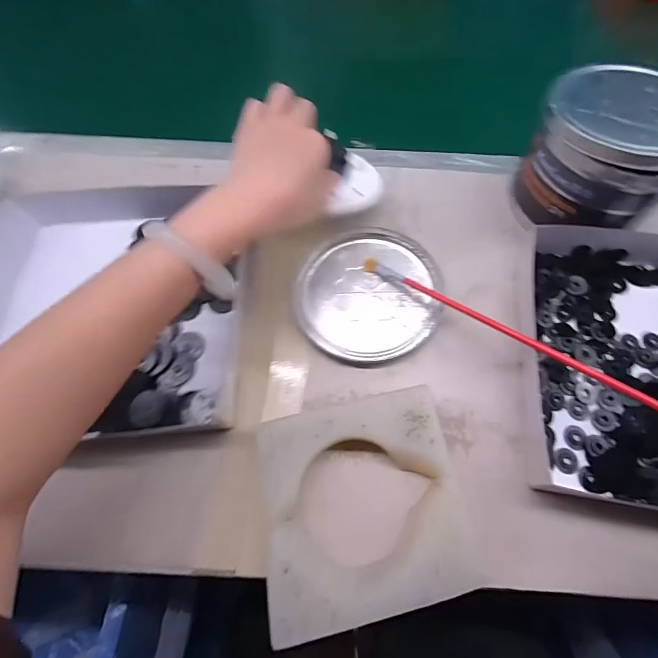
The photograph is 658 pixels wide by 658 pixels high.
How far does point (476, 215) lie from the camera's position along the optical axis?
35.6cm

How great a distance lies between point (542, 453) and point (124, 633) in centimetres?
41.9

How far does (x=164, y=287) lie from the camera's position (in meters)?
0.221

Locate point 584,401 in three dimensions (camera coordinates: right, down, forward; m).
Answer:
(0.200, 0.056, 0.278)

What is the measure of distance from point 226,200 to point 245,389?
0.485 ft

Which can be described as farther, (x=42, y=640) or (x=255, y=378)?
(x=42, y=640)

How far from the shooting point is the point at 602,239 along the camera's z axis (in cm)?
30.3

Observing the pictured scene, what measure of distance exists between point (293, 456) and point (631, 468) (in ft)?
0.776

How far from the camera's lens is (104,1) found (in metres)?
1.417

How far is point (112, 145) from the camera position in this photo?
537mm

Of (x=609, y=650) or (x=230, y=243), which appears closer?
(x=230, y=243)

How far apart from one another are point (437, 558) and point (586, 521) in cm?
11.5

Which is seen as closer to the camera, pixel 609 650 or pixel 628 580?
pixel 628 580

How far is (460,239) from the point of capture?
34.8cm

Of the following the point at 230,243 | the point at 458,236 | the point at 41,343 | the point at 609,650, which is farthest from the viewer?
the point at 609,650

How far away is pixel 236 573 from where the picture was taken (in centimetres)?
27.0

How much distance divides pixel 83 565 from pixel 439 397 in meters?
0.253

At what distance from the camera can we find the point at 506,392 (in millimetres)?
287

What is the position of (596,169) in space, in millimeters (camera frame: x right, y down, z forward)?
(206, -123, 255)

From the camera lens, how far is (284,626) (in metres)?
0.232

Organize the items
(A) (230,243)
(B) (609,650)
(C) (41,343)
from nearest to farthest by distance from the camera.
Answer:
(C) (41,343), (A) (230,243), (B) (609,650)

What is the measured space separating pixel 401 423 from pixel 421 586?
0.297 feet

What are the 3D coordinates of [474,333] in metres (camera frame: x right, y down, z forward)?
(0.124, 0.003, 0.306)
